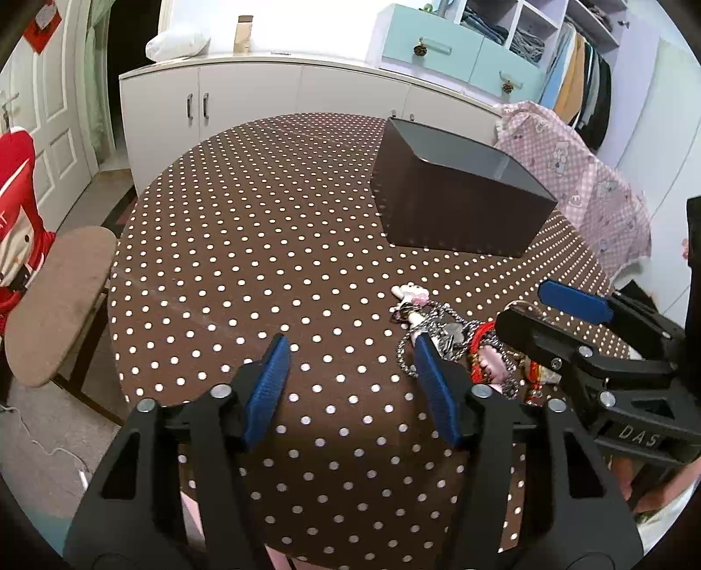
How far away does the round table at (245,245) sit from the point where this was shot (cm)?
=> I'd say 16.1 cm.
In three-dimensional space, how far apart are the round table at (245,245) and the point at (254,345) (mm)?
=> The distance is about 70 mm.
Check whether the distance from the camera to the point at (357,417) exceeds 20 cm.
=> No
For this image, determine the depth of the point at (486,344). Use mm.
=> Looks like 137 mm.
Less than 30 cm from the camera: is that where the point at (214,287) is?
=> Yes
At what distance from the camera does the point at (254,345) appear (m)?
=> Depth: 0.120 m.
